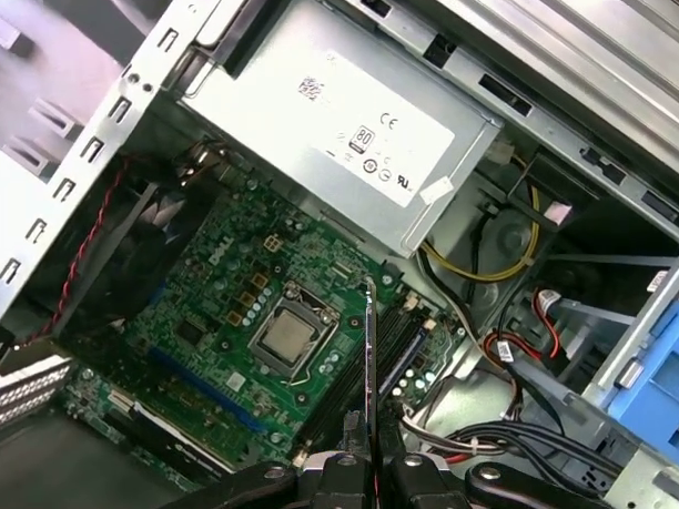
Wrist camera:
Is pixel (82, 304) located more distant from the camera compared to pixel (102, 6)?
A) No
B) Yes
A) No
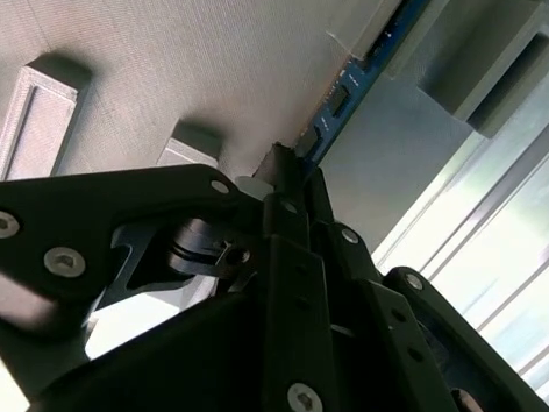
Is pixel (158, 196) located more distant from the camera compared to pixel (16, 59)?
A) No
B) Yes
A) No
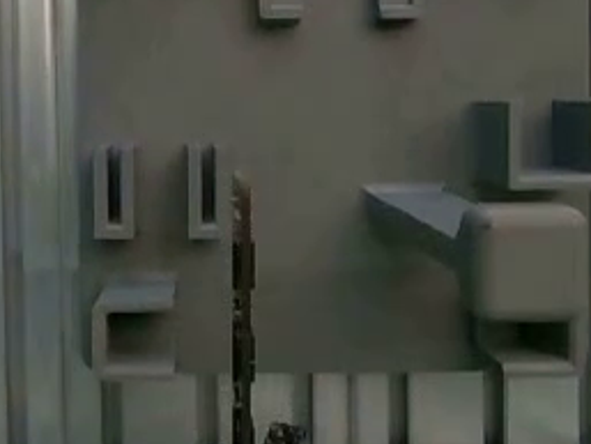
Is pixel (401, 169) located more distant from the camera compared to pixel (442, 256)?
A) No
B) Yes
B) Yes
